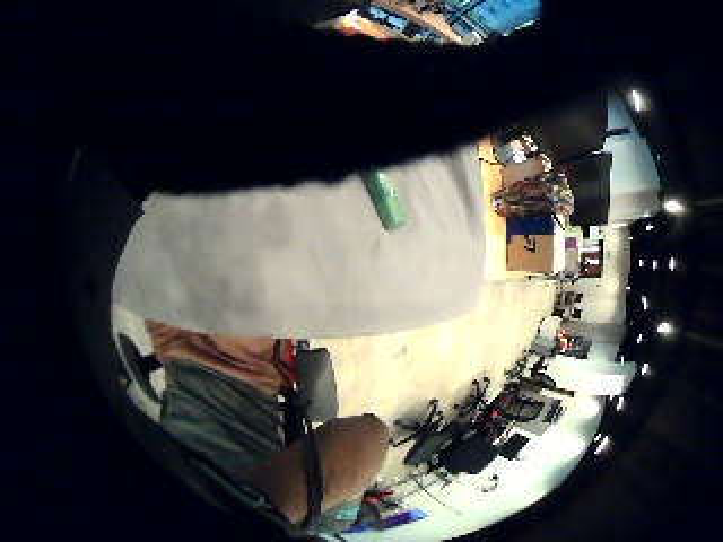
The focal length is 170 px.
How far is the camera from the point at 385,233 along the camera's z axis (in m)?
0.246

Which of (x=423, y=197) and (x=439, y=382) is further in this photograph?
(x=439, y=382)

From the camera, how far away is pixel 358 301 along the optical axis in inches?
8.86

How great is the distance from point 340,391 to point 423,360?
70.6 cm

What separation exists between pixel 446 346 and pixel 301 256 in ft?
5.397

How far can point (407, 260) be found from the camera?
0.263 metres

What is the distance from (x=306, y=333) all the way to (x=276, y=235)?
122mm

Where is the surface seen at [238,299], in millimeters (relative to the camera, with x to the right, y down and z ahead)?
(-139, 58, 161)

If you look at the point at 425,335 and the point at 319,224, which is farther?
the point at 425,335

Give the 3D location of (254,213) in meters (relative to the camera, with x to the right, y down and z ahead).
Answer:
(-0.123, -0.037, 0.171)

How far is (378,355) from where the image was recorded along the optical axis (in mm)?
1063

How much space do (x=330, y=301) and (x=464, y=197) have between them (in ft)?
1.069

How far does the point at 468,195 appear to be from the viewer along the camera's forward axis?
0.339 meters

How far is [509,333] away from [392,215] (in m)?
3.034

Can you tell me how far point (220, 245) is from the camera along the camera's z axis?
153 mm

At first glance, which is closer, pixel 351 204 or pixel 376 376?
pixel 351 204

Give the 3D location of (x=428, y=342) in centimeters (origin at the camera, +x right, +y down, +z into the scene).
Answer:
(50.5, 76.3, 124.1)

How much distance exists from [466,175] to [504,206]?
229 millimetres

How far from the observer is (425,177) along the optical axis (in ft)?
0.945

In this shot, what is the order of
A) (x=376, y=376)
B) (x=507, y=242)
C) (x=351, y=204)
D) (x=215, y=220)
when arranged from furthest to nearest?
1. (x=376, y=376)
2. (x=507, y=242)
3. (x=351, y=204)
4. (x=215, y=220)

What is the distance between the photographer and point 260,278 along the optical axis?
173 mm

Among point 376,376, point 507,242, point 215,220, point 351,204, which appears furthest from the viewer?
point 376,376

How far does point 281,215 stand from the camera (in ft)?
0.606
